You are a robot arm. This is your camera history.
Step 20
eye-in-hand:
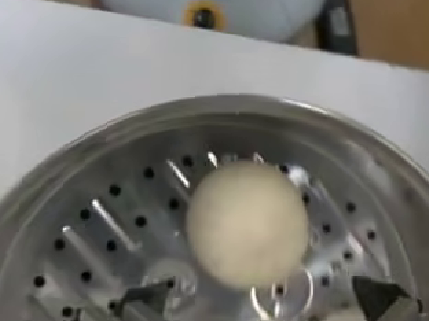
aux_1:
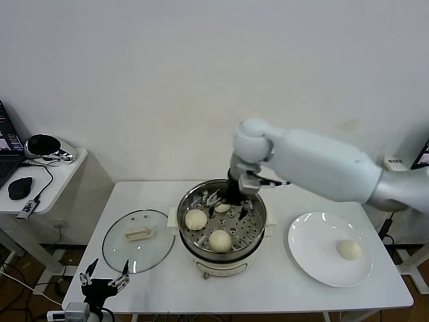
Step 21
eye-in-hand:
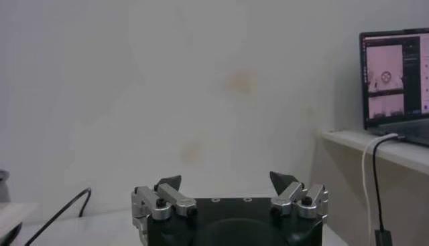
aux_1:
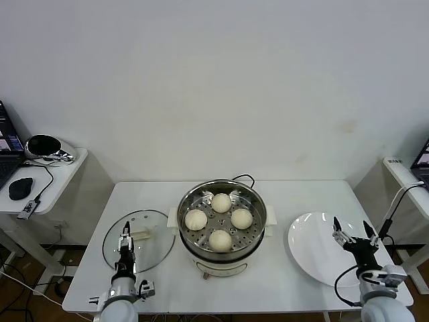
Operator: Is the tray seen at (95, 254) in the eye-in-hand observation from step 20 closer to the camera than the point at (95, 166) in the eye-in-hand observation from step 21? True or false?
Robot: true
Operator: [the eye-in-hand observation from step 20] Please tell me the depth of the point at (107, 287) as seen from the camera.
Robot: 27.6 cm
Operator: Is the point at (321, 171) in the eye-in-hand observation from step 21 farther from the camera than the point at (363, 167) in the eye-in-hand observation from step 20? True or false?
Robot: true
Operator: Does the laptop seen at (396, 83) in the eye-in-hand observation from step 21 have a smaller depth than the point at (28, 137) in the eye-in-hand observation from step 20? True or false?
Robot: false
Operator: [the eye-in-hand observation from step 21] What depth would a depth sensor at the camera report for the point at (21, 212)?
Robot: 25.9 cm
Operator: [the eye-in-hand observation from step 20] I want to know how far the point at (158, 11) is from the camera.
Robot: 94.6 cm
